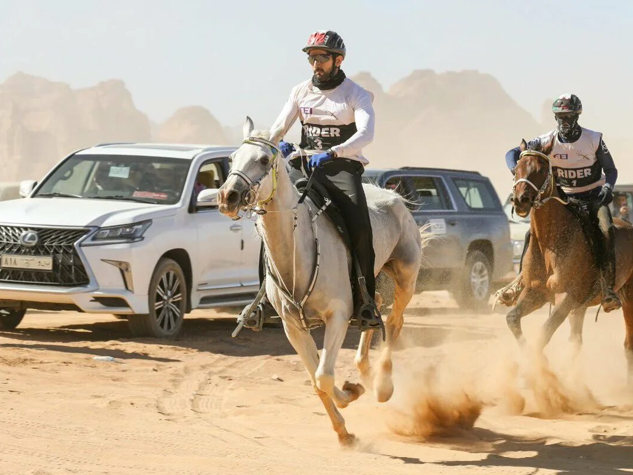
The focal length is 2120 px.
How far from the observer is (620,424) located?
1721 centimetres

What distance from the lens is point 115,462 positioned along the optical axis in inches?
520

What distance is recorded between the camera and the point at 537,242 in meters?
20.3

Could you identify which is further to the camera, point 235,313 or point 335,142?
point 235,313

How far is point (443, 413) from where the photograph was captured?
17061 millimetres

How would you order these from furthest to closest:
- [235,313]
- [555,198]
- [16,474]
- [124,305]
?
[235,313] → [124,305] → [555,198] → [16,474]

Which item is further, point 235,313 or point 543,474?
point 235,313

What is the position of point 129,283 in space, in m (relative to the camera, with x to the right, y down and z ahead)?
(-2.07, 0.50, 23.47)

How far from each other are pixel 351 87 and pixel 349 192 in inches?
32.4

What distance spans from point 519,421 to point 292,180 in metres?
3.04

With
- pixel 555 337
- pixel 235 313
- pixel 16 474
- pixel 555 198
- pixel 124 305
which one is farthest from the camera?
pixel 235 313

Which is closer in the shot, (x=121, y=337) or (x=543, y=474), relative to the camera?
(x=543, y=474)

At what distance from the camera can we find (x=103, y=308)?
23.2 m

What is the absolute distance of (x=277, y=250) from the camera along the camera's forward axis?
1449 centimetres

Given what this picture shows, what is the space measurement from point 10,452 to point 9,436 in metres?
0.88

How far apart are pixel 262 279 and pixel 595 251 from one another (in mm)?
4735

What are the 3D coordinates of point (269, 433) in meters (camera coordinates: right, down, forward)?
(-0.35, 1.46, 15.81)

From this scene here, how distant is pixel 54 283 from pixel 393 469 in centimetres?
1020

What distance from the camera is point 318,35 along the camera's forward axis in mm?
15656

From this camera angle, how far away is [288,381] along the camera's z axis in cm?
2086

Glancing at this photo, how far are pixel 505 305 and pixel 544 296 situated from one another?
0.88 metres

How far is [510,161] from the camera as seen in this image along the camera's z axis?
19981 mm

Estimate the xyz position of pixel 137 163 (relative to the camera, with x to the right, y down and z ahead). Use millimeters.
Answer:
(-2227, -923, 26473)
